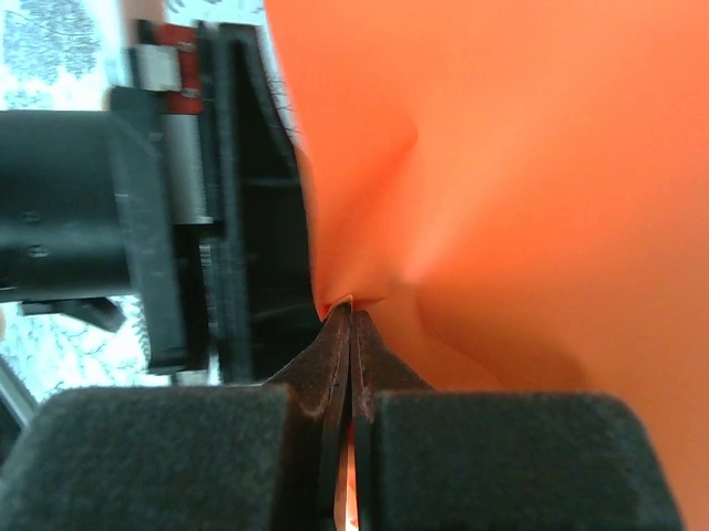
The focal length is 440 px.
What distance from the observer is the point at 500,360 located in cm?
16.5

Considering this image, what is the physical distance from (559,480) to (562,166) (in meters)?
0.135

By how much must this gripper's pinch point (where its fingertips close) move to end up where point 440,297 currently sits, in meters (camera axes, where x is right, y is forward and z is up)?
(0.031, 0.006, 0.007)

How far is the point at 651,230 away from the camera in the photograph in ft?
0.461

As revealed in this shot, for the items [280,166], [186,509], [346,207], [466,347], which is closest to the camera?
[186,509]

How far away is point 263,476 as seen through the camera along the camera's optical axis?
0.031 meters

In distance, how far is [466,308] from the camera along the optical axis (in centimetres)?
15.8

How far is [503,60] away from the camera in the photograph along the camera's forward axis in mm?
145

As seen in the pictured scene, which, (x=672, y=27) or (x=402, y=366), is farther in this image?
(x=672, y=27)

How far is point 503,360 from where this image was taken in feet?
0.540

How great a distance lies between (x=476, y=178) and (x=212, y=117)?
3.49 inches

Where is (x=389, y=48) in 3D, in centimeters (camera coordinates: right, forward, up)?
(1.2, 15.4, 7.7)

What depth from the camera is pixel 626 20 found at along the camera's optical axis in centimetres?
13.3

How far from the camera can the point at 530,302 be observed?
0.155 m

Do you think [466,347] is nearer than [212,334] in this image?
No

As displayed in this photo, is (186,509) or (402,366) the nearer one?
(186,509)

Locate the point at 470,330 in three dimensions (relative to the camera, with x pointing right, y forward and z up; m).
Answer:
(0.042, 0.162, -0.025)

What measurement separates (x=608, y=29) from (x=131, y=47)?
0.447 ft

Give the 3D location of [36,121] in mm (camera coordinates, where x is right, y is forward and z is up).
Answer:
(-84, 113, 38)

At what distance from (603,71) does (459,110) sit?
0.045 metres

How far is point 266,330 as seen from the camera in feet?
0.441

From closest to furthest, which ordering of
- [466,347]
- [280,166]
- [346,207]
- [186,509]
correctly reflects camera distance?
[186,509] < [280,166] < [346,207] < [466,347]

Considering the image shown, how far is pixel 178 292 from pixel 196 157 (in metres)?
0.035

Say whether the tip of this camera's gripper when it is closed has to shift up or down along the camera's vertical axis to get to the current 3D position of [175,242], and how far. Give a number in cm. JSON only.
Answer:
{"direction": "up", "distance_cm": 2.4}

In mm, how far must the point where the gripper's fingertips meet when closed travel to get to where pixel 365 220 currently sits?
34

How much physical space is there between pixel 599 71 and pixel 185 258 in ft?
0.452

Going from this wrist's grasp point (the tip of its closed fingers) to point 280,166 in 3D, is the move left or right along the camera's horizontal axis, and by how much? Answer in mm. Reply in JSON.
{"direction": "left", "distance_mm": 19}
